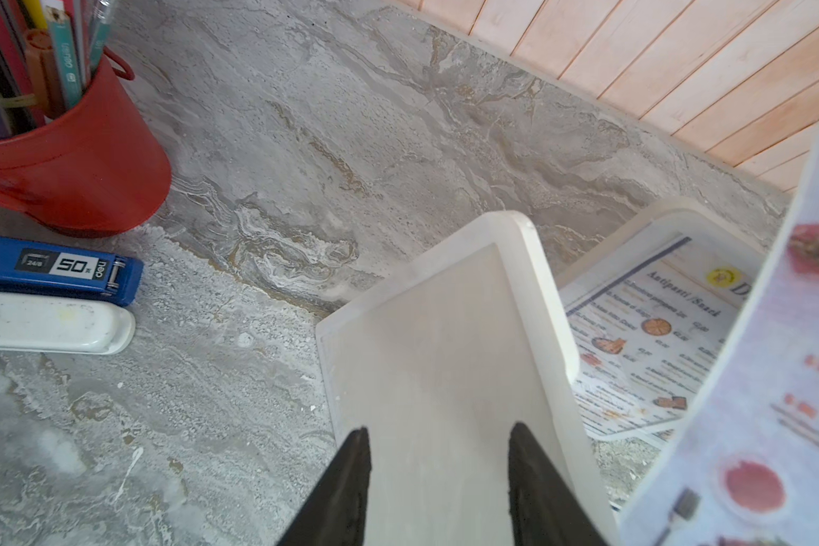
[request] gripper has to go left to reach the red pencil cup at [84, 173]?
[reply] Yes.
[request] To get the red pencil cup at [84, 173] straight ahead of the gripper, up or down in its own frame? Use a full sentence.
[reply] In the gripper's frame, the vertical direction toward the red pencil cup at [84, 173] is up.
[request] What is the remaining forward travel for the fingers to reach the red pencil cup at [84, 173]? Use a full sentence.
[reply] To be level with the red pencil cup at [84, 173], the gripper must still advance 133 millimeters.
